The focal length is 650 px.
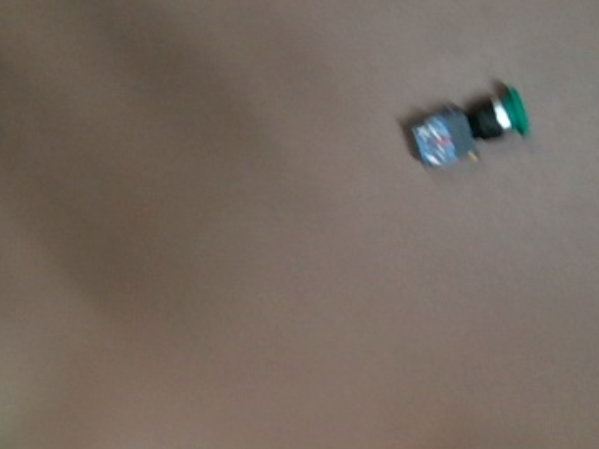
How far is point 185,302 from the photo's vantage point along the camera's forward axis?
0.58 metres

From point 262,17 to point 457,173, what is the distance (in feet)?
0.64

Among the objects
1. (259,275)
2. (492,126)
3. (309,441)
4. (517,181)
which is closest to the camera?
(492,126)

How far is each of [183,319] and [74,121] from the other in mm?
200

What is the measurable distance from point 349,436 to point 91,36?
42.2 centimetres

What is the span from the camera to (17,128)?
1.813 ft

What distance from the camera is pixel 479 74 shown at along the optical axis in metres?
0.52

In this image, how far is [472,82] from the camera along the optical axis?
1.696ft

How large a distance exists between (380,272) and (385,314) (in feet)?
0.13

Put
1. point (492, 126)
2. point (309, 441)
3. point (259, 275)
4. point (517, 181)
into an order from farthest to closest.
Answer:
1. point (309, 441)
2. point (259, 275)
3. point (517, 181)
4. point (492, 126)

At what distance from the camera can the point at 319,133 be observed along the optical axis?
1.756ft

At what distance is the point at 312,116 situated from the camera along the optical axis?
53.2cm

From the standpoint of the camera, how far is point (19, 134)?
55.4 centimetres

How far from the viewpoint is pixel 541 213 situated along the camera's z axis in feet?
1.76

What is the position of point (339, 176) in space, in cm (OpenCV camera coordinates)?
(3.1, -3.8, 54.3)

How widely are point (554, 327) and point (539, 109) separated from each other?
18.0 centimetres

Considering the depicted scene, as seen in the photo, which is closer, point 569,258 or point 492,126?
point 492,126

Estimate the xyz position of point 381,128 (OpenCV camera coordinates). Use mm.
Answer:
(63, -75, 530)

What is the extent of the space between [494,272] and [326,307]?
0.462 ft

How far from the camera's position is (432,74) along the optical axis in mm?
517

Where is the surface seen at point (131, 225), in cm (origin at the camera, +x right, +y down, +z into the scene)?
(-15.0, 0.1, 56.7)

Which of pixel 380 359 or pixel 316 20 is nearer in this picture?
pixel 316 20

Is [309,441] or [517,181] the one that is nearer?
[517,181]
